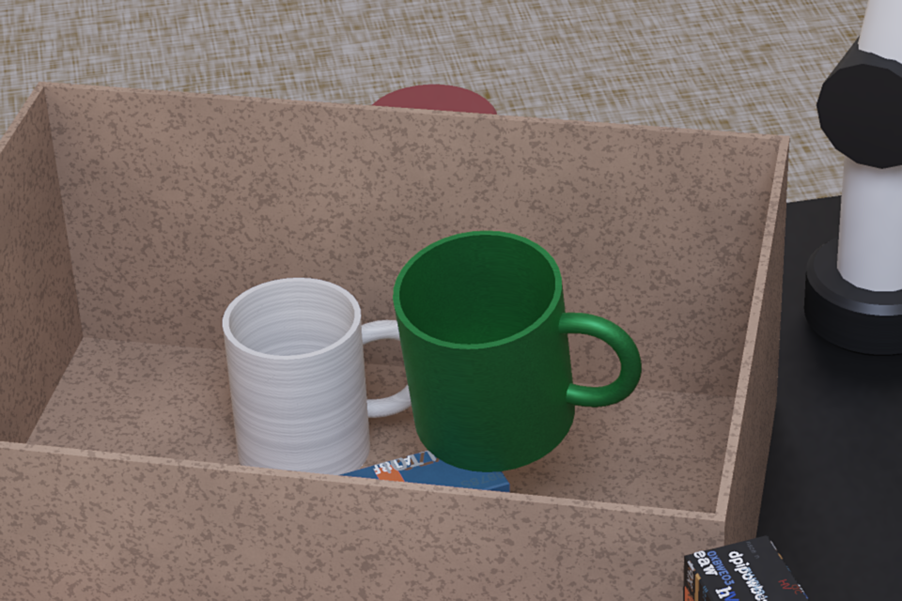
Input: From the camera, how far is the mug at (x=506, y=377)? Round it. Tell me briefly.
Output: Maybe 112 cm.
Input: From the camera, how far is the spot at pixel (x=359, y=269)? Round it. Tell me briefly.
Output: Maybe 133 cm.
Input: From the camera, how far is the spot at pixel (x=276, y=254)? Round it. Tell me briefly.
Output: Maybe 134 cm.
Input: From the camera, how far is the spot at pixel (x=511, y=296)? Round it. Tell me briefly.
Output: Maybe 119 cm.
